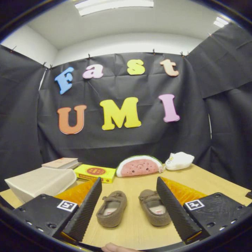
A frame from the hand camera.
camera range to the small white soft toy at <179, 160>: 617 millimeters.
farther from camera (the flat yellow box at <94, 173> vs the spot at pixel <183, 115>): The spot at pixel <183, 115>.
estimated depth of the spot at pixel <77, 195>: 87 millimeters.
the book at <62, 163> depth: 646 millimeters.
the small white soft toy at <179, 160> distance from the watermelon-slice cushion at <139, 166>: 254 millimeters.
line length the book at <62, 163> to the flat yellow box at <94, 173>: 251 millimeters.
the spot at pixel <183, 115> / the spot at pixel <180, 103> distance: 146 millimeters.
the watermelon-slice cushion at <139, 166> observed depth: 649 millimeters.
